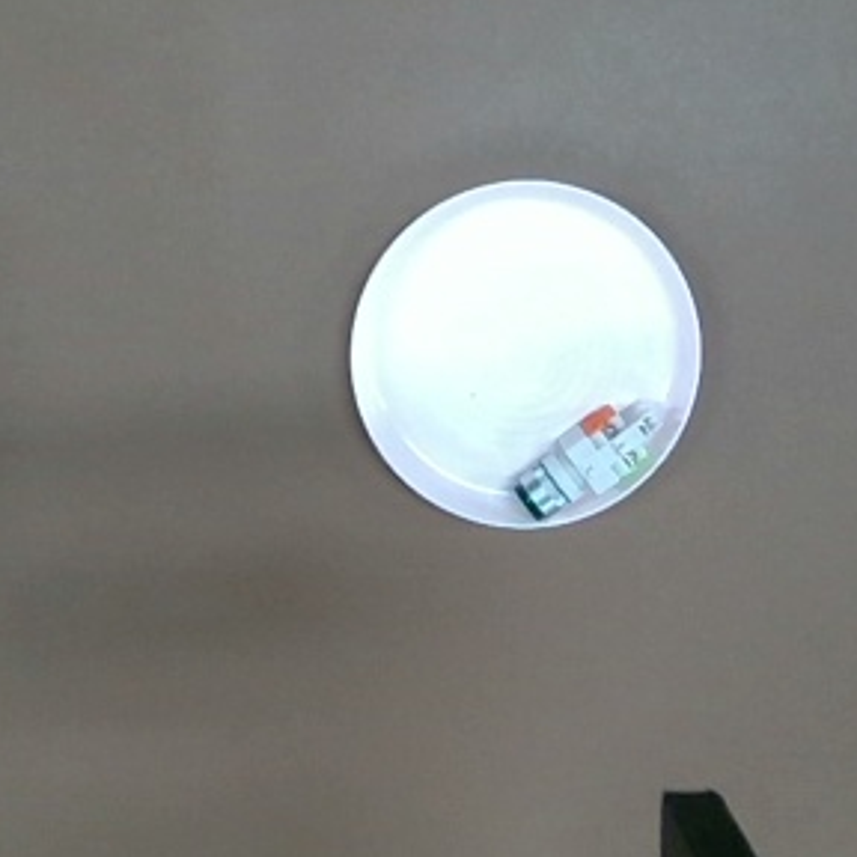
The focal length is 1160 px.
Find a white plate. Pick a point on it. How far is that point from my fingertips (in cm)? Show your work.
Where the fingertips would meet: at (323, 816), depth ~ 16.4 cm
White plate: at (522, 305), depth ~ 61.8 cm
Ahead = object depth - fingertip depth = 61.8 - 16.4 = 45.4 cm
Right of the fingertips ~ 7.7 cm
Down from the fingertips ~ -10.9 cm
Total distance = sqrt(ahead**2 + right**2 + down**2) = sqrt(45.4**2 + 7.7**2 + (-10.9)**2) = 47.3 cm
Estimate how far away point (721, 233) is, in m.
0.61
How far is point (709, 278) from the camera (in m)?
0.62
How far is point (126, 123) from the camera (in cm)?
61.6
